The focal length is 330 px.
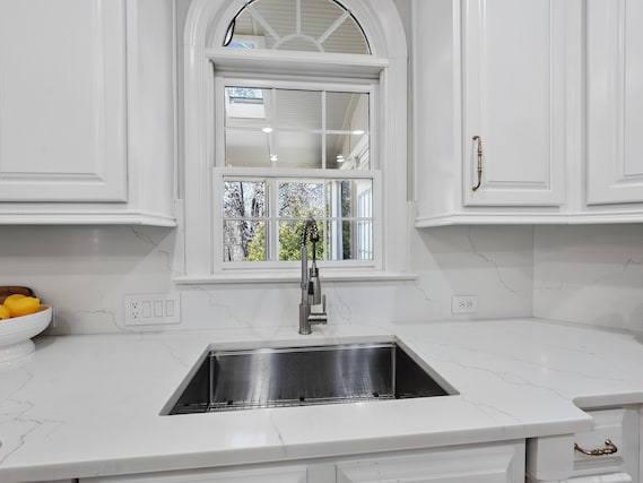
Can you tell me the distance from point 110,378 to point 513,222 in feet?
4.56

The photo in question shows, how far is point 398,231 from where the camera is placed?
4.82 feet

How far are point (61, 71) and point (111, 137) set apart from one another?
0.23m

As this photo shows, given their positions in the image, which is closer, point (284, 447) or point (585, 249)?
point (284, 447)

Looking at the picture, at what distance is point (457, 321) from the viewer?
149 cm

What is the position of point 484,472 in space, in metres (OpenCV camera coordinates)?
(0.35, 0.50, 0.72)

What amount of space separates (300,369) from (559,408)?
2.63 ft

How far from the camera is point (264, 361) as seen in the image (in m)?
1.24

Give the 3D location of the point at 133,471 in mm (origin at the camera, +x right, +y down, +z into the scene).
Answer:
(-343, 419, 593)

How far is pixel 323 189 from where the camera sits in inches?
60.0

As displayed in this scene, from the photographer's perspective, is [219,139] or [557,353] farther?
[219,139]

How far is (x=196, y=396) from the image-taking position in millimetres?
1037

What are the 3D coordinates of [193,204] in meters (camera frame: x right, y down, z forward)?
(-0.53, -0.15, 1.34)

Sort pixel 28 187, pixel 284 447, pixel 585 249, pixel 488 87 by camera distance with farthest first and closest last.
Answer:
1. pixel 585 249
2. pixel 488 87
3. pixel 28 187
4. pixel 284 447

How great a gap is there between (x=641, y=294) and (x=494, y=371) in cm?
88

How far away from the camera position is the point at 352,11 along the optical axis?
1481mm

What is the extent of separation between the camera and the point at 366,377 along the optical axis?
1267mm

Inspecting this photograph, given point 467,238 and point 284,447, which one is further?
point 467,238

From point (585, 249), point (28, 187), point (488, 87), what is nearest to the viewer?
point (28, 187)

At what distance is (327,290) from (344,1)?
1.29 m

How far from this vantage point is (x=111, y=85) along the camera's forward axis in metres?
0.99

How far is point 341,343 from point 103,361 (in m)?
0.81

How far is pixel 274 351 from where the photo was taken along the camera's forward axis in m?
1.24
